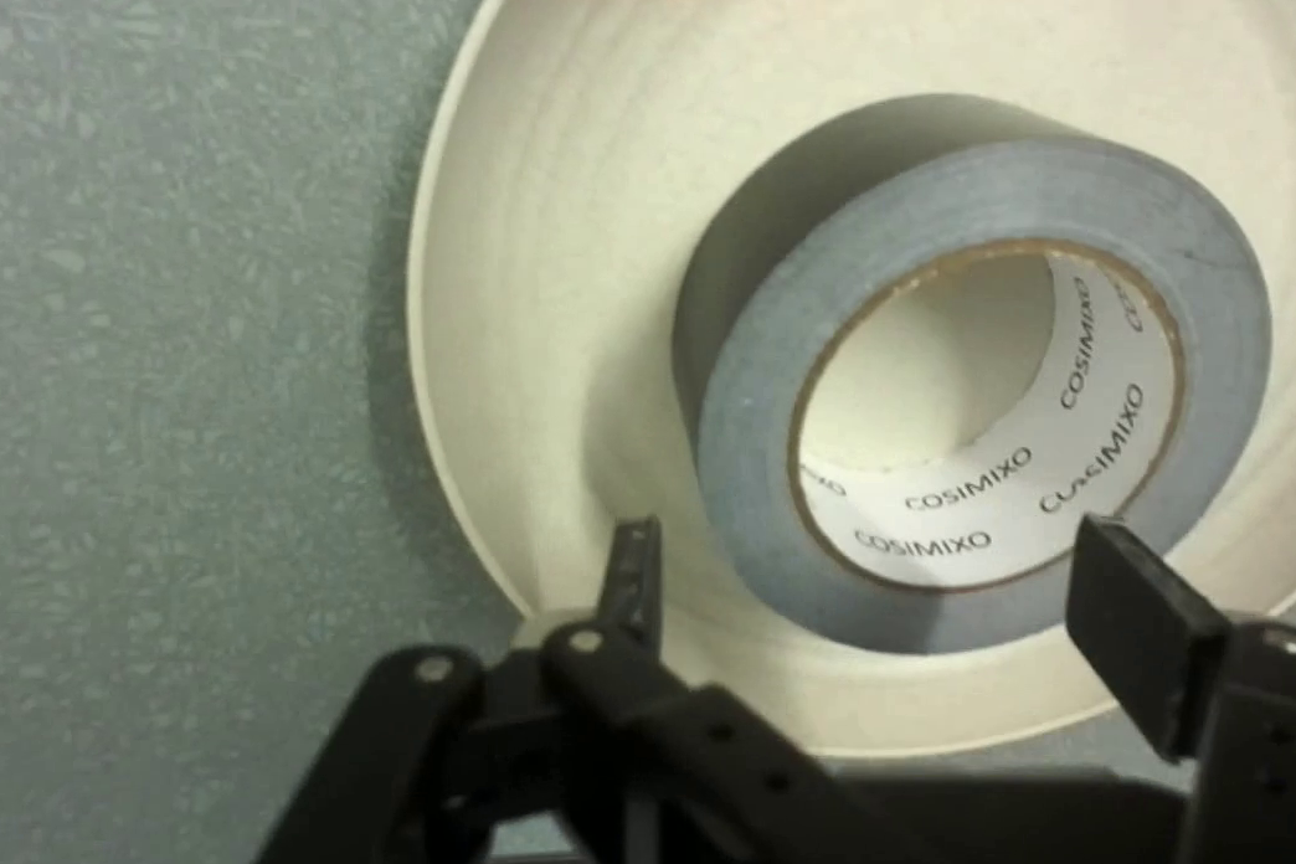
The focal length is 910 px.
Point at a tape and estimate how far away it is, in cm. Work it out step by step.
Pixel: (904, 554)
Edge pixels: (681, 290), (1225, 479)
Size in pixels = √((1225 − 681)² + (479 − 290)²) = 576 px
True size ≈ 12.1 cm
Distance = focal length × true size / size in pixels = 910 × 12.1 / 576 = 19.1 cm
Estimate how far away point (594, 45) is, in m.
0.177
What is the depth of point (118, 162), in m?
0.192
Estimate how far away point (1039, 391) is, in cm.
22.0
